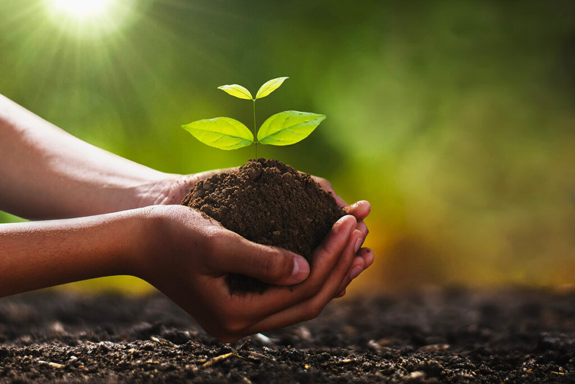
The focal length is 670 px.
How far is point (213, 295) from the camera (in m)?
0.399
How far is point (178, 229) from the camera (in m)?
0.397
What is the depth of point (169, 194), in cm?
49.6
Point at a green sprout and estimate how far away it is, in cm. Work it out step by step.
Position in the image: (268, 130)
Edge pixels: (183, 127), (324, 117)
Size in the image = √((324 - 183)² + (127 - 117)²) = 141 px
Real size ≈ 9.5 cm
Distance from the camera = focal length · real size / size in the image = 670 · 9.5 / 141 = 45.1 cm
